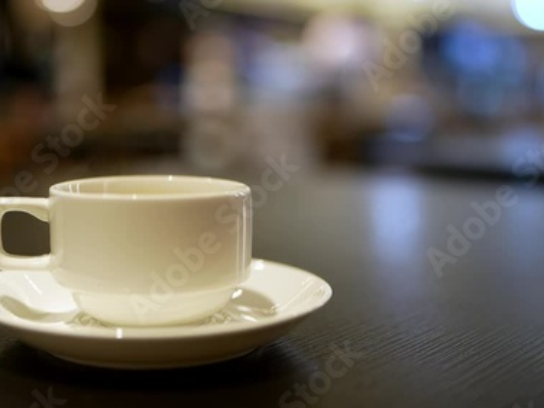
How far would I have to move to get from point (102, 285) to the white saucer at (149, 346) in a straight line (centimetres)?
4.9

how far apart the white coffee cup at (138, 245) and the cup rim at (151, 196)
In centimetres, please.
2.4

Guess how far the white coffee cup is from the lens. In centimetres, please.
42.5

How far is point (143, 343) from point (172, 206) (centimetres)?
6.1

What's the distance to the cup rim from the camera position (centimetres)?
44.0

